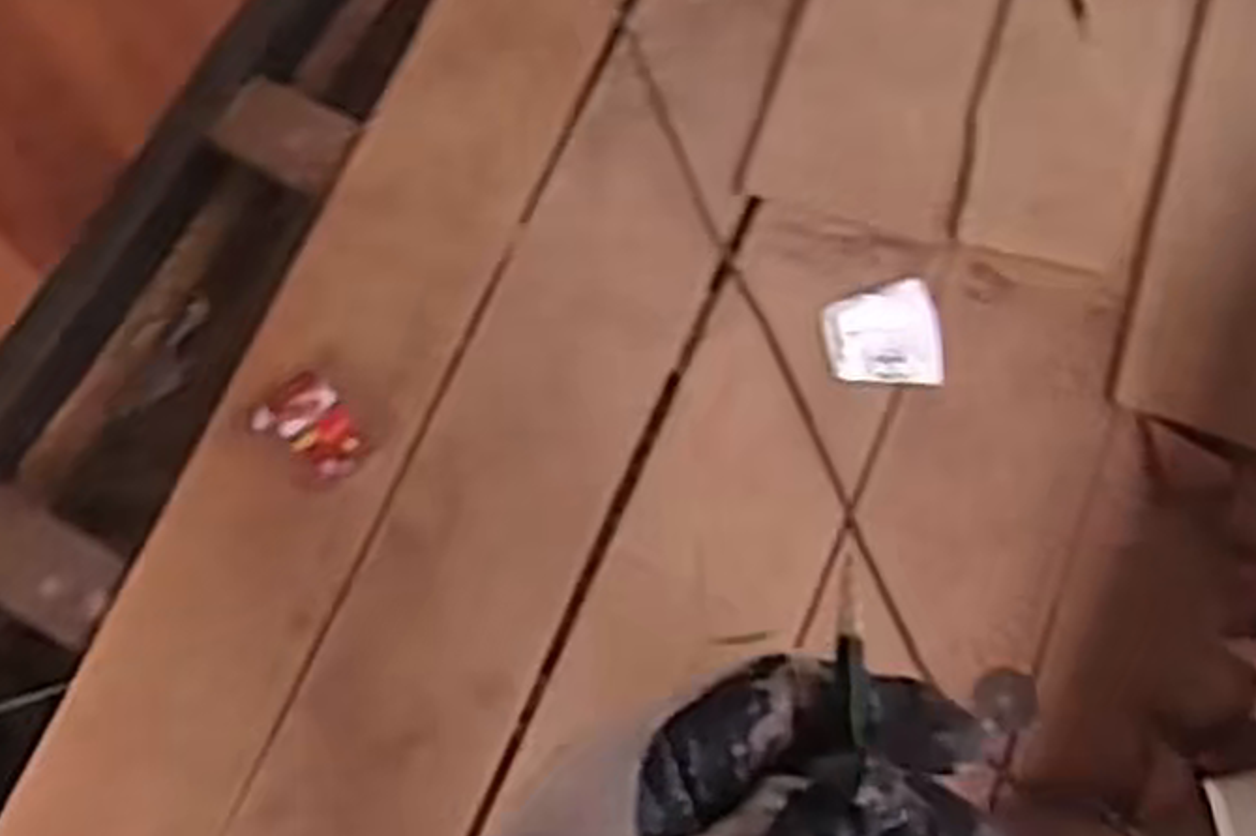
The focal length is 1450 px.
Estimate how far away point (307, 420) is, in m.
1.374
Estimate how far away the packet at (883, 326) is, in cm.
142.6
